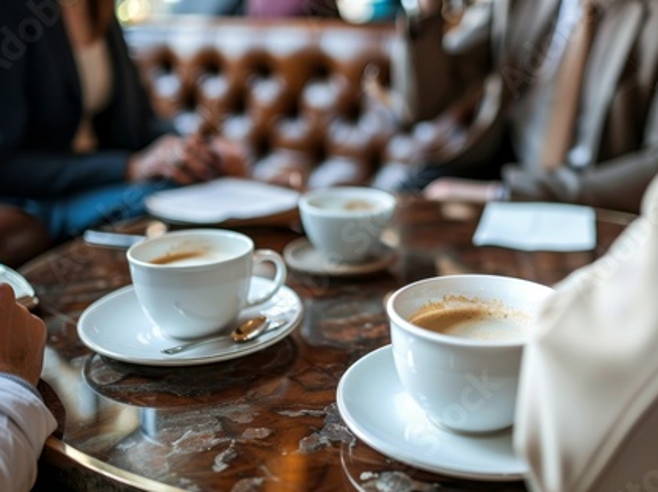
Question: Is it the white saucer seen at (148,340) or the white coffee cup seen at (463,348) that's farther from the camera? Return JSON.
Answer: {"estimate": "white saucer"}

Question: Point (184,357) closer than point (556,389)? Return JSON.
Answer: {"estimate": false}

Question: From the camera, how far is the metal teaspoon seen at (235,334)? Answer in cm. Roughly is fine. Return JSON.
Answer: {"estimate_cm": 77}

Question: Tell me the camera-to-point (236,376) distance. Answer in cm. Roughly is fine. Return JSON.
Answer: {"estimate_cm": 74}

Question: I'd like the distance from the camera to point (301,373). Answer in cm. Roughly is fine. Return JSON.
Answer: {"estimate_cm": 74}

